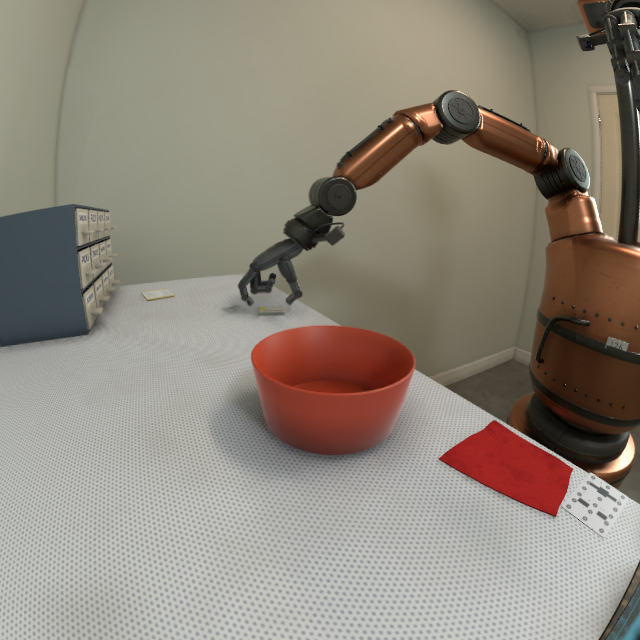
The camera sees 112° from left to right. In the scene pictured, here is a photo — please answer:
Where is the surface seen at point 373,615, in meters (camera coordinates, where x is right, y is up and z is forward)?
(0.025, -0.140, 0.108)

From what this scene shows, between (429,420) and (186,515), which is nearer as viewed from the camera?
(186,515)

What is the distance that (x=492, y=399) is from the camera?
167.3 cm

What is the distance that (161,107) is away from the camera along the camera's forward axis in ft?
2.60

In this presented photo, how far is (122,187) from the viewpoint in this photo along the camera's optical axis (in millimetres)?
823

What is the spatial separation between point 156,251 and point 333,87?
2.904ft

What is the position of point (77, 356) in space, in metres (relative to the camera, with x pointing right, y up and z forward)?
(-0.327, -0.049, 0.353)

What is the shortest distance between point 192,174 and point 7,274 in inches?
27.90

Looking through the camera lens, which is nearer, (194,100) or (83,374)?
(83,374)

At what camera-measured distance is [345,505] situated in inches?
7.13

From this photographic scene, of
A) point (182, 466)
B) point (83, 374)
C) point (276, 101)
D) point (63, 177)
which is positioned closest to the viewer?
point (182, 466)

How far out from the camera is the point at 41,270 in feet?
1.19

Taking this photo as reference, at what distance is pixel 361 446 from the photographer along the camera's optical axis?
225 mm

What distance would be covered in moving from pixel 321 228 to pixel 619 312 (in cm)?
55.1

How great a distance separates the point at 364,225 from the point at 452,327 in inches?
33.09

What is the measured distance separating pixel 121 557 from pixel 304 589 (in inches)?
4.02

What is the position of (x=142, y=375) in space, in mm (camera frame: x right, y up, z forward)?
(-199, -62, 325)

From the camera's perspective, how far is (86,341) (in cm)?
40.2

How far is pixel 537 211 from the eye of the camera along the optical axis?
1857 millimetres

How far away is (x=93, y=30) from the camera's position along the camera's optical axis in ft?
1.87

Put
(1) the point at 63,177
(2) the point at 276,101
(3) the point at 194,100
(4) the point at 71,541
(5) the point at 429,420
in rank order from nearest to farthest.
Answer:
(4) the point at 71,541
(5) the point at 429,420
(1) the point at 63,177
(3) the point at 194,100
(2) the point at 276,101

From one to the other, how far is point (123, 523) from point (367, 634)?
0.492ft

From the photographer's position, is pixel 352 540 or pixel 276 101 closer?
pixel 352 540
